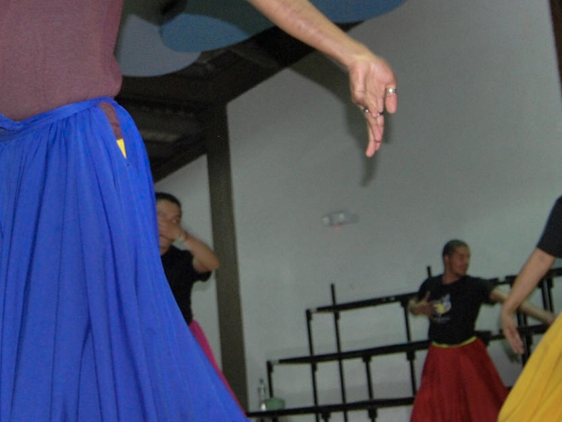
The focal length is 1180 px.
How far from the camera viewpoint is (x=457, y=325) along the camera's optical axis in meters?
7.80

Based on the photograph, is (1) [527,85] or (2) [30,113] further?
(1) [527,85]

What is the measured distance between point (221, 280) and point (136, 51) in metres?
3.69

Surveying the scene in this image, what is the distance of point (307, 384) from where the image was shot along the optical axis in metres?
10.9

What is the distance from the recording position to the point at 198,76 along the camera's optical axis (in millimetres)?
11936

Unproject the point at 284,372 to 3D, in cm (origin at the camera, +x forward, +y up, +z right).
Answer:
(1113, -152, 3)

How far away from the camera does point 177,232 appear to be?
14.9 feet

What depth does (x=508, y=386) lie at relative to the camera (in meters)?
9.04

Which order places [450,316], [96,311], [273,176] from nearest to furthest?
[96,311] → [450,316] → [273,176]

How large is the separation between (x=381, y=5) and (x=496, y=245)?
228 cm

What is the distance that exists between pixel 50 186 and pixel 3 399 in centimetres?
36

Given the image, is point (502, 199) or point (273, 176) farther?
point (273, 176)

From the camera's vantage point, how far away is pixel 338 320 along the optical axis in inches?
419

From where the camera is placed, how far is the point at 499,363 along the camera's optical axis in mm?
9531

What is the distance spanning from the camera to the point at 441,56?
34.0ft

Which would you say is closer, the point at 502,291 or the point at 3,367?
the point at 3,367

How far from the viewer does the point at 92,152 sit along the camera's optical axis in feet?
6.53

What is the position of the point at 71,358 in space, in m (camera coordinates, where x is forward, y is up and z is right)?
(1.91, -0.24, -0.34)

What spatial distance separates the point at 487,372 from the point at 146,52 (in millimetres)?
3385

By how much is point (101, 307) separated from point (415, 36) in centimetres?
895

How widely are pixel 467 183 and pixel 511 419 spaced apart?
590cm

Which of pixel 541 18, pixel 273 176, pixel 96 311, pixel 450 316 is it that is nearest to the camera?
pixel 96 311

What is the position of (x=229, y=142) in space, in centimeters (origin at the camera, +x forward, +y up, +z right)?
(1201, 70, -53)
